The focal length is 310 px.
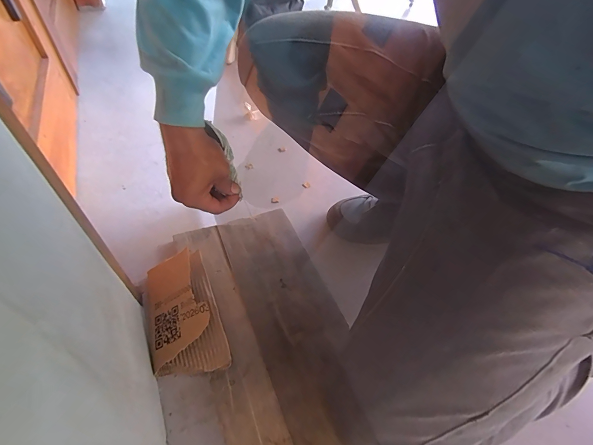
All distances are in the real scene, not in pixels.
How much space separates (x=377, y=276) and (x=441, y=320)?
92 mm

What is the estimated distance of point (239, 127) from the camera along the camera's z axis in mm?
855

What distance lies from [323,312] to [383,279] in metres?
0.174

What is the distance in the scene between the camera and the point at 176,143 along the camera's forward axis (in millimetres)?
352

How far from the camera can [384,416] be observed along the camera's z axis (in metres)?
0.305

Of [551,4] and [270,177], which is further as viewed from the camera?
[270,177]

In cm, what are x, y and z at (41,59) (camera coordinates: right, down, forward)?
(-58.4, -37.3, 70.2)

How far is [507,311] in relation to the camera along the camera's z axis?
0.907ft

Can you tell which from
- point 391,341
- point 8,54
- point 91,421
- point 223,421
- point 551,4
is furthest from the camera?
point 8,54

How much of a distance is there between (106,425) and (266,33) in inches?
16.85

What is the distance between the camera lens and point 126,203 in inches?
25.71

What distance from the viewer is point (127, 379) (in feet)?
1.111

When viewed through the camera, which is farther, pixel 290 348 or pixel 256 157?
pixel 256 157

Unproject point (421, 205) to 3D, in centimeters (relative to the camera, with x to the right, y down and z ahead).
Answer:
(14.9, -2.0, 36.7)

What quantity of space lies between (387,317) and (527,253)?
147mm

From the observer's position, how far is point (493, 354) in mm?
275

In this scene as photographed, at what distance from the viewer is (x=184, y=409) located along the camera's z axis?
420 millimetres

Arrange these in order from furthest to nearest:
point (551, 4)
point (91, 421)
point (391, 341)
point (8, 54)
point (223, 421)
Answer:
1. point (8, 54)
2. point (223, 421)
3. point (391, 341)
4. point (91, 421)
5. point (551, 4)

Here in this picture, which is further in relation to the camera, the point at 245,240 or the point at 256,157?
the point at 256,157

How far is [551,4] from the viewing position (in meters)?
0.155

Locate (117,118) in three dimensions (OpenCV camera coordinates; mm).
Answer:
(-491, -287, 844)

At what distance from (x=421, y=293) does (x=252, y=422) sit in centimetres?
27.6

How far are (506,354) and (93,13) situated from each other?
5.994 feet
